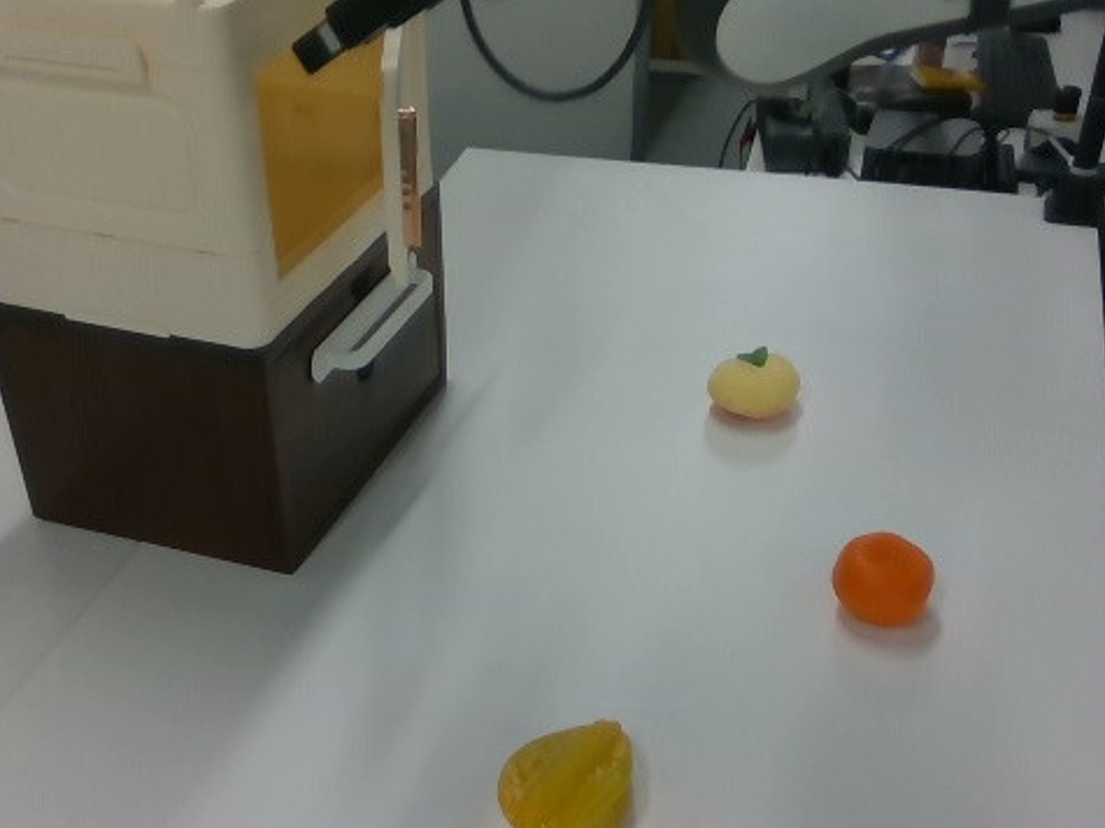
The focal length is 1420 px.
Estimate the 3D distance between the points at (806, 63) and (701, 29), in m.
0.06
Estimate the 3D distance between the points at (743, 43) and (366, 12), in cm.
30.3
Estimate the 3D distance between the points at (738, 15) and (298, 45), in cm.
28.5
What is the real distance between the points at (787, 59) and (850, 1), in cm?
4.3
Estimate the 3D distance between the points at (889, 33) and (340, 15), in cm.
31.7
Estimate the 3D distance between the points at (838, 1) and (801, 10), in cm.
2.0
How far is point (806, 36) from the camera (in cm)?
75.9
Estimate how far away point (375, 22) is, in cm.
84.4
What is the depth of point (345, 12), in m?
0.85
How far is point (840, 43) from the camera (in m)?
0.77
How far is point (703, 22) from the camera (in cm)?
77.1
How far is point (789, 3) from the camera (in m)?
0.74
